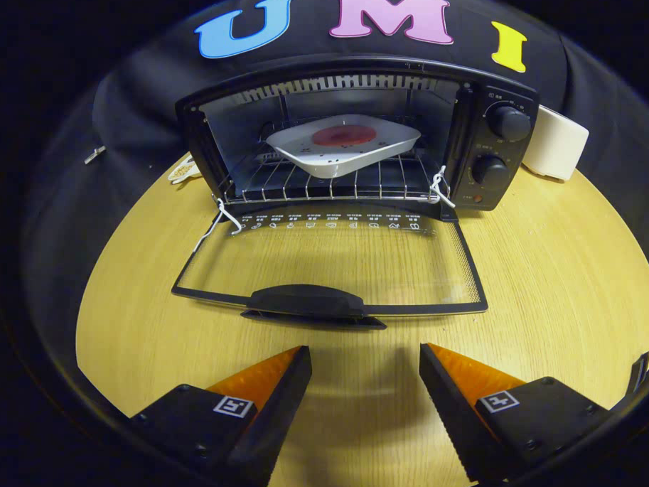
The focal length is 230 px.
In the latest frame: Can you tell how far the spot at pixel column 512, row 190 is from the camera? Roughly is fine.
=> Around 27 cm.
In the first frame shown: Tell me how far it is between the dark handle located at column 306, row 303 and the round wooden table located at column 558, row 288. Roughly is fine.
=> Roughly 27 cm in a straight line.
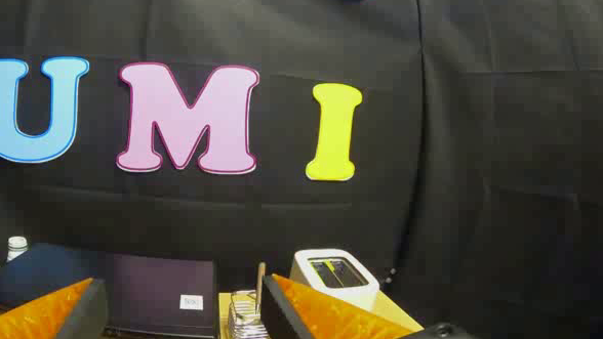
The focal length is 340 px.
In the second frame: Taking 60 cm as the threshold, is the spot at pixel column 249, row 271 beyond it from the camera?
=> Yes.
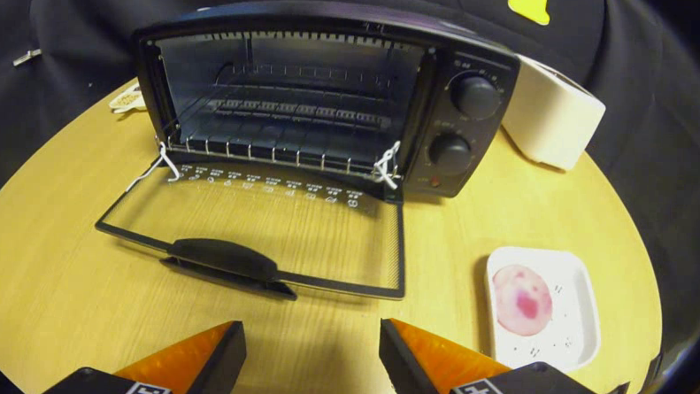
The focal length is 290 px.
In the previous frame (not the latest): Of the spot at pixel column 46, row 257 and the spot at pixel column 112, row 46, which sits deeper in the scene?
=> The spot at pixel column 112, row 46 is more distant.
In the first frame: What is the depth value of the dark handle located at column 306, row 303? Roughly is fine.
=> About 17 cm from the camera.
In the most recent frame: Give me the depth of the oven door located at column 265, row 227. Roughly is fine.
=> Maybe 27 cm.
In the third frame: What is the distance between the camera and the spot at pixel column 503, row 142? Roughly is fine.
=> Approximately 45 cm.
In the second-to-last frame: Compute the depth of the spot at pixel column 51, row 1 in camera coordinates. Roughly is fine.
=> The camera is 62 cm from the spot at pixel column 51, row 1.
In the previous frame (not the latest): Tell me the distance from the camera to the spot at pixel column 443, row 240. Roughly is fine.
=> The depth is 107 cm.
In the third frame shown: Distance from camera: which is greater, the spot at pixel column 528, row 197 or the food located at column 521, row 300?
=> The spot at pixel column 528, row 197, it's more distant.
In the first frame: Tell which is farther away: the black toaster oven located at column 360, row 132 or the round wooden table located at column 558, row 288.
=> The black toaster oven, it's more distant.
